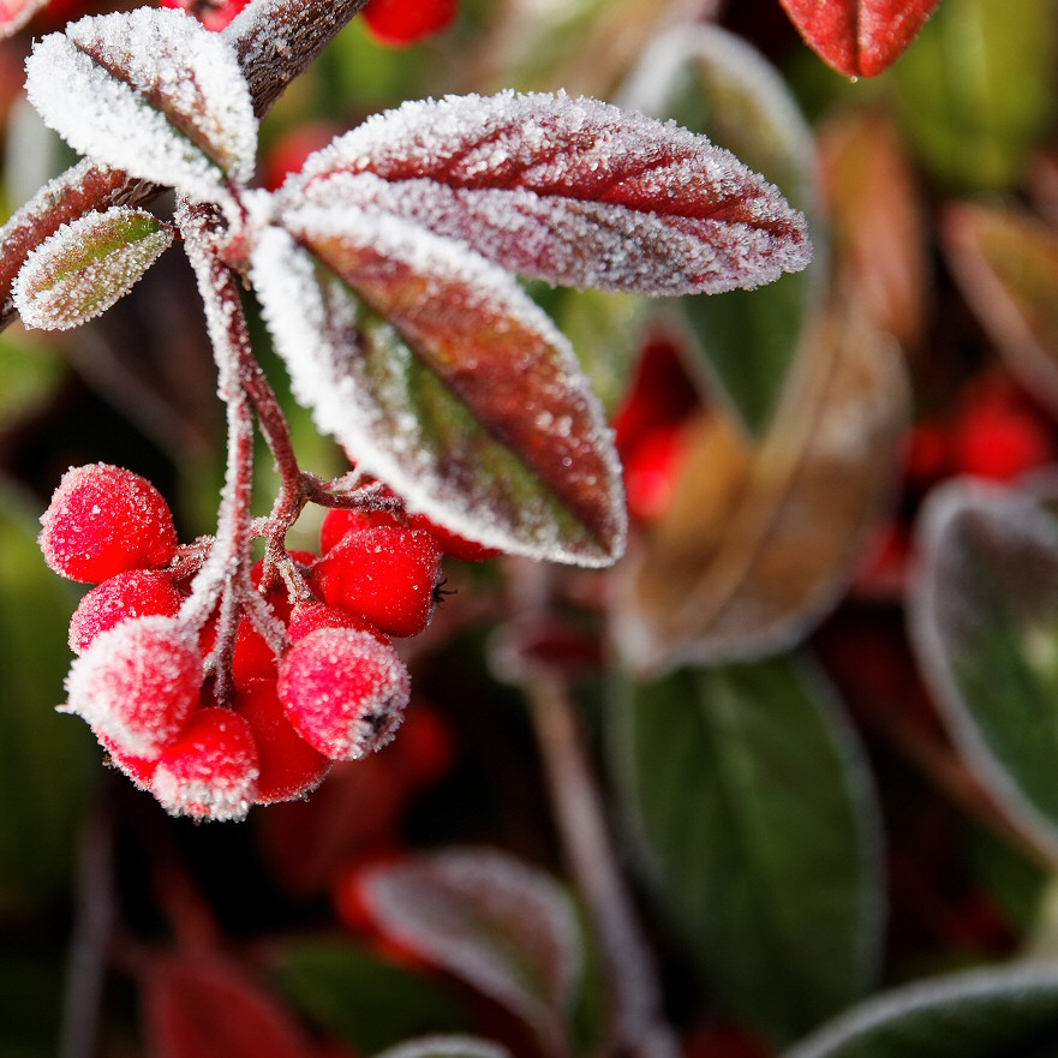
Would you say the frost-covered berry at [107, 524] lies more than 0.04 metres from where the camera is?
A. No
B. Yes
B
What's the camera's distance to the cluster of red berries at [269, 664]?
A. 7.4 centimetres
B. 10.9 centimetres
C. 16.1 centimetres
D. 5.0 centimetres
B
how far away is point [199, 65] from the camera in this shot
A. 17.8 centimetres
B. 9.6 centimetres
B
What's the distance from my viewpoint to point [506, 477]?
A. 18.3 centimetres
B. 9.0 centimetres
B
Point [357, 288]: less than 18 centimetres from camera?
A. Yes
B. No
A
